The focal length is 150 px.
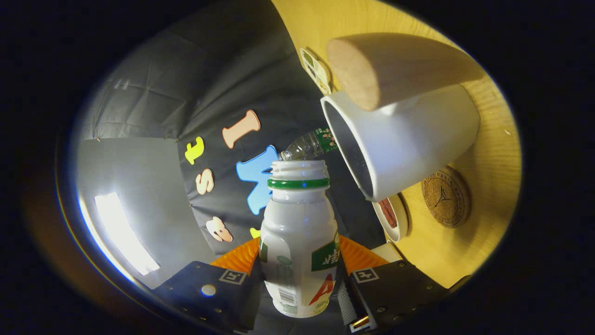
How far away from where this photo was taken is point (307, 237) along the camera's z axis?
0.266 feet

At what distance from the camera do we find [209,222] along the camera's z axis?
963 mm

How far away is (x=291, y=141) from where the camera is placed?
75.3 cm

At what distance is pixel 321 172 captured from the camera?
0.09 metres

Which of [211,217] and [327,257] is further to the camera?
[211,217]

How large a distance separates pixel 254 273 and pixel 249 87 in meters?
1.00

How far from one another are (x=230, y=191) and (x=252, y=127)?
1.536 ft

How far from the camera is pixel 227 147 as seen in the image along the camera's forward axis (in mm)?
886

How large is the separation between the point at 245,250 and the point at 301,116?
75.2 cm

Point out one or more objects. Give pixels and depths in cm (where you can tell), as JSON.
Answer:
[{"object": "pale wooden cylinder", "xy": [390, 65]}, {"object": "small red-and-white dish", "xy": [393, 216]}, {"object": "white cup", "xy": [409, 144], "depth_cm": 5.2}, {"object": "wooden table", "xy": [446, 251]}, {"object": "round cork coaster", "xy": [445, 197]}, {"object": "clear plastic bottle", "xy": [308, 144]}]

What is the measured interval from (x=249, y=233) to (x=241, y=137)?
2.202ft

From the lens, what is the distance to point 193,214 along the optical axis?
1010mm

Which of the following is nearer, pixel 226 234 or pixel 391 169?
pixel 391 169

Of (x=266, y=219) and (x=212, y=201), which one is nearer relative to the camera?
(x=266, y=219)

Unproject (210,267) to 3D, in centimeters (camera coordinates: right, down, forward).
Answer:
(-5.4, 6.4, 6.2)

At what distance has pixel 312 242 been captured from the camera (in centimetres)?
8.1

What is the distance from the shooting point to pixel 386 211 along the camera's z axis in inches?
12.01

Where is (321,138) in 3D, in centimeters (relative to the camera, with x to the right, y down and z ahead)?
(4.3, -8.2, 30.7)
